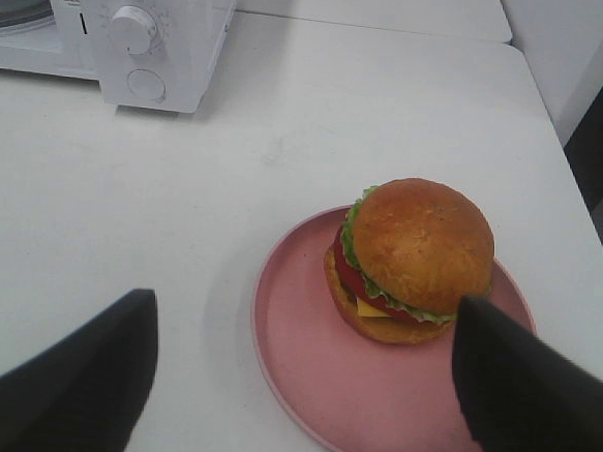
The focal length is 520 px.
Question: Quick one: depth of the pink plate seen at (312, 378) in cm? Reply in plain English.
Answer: Maybe 33.8 cm.

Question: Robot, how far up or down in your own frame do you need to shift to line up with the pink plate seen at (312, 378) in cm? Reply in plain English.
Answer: You need 16.0 cm down.

